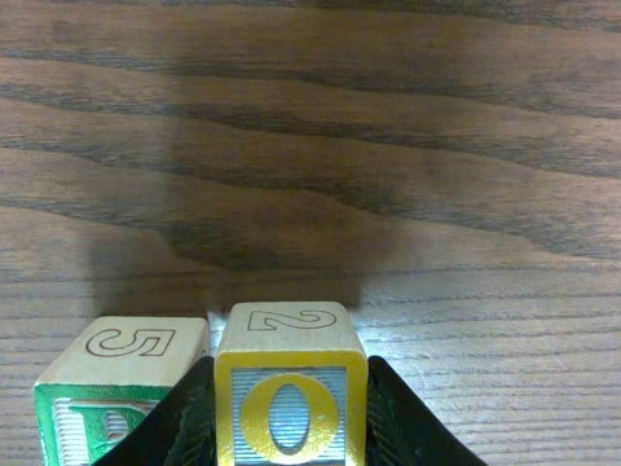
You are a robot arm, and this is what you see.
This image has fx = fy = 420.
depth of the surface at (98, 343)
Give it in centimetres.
9.4

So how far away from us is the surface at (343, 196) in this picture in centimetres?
10.4

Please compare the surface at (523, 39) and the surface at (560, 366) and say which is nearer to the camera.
surface at (523, 39)

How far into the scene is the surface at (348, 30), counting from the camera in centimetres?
9.5

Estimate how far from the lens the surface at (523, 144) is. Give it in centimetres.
10.4

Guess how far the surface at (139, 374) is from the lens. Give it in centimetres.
8.4

